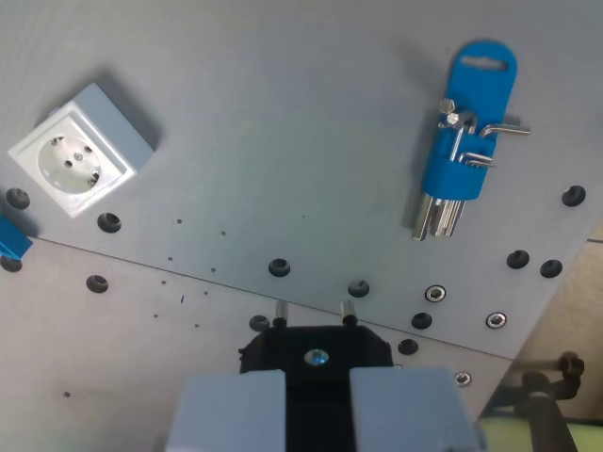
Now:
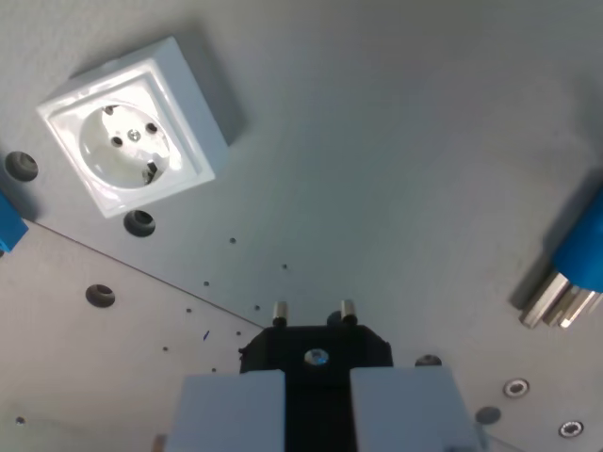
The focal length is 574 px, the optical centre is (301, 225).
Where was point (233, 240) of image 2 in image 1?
[179, 221]
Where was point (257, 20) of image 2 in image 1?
[147, 57]
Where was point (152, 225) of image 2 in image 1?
[119, 223]
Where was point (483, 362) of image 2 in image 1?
[401, 278]
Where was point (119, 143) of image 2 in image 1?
[70, 164]
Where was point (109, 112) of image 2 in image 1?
[54, 143]
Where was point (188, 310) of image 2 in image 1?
[163, 282]
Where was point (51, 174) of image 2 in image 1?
[39, 199]
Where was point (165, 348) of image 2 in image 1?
[155, 316]
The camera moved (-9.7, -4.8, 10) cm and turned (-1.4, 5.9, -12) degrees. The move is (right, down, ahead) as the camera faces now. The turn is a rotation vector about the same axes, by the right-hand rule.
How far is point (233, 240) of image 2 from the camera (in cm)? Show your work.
Same point in image 1: (179, 221)
Lens distortion: small
Corrected for the turn = (179, 221) rotated by (1.4, -5.9, 12) degrees = (121, 174)
Parallax in x = 121 - 233 = -112 px
Pixels from centre = 121 - 301 = -180 px
Depth = (focal length × move right - pixels from centre × move ahead) / parallax = (574 × (-9.7) - (-180) × 10) / (-112) = (-5567.8 - (-1800)) / (-112) = -3767.8 / (-112) = 33.6 cm
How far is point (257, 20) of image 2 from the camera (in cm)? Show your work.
Same point in image 1: (147, 57)
Lens distortion: small
Corrected for the turn = (147, 57) rotated by (1.4, -5.9, 12) degrees = (122, 0)
Parallax in x = 122 - 257 = -135 px
Pixels from centre = 122 - 301 = -179 px
Depth = (focal length × move right - pixels from centre × move ahead) / parallax = (574 × (-9.7) - (-179) × 10) / (-135) = (-5567.8 - (-1790)) / (-135) = -3777.8 / (-135) = 28.0 cm
